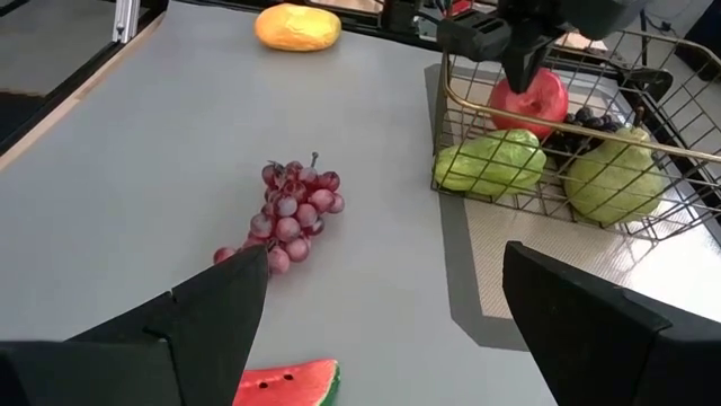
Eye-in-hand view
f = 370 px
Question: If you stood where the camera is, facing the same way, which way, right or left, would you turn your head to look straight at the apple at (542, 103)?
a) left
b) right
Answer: b) right

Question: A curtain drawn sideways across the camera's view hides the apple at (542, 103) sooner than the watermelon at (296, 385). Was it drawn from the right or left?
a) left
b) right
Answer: b) right

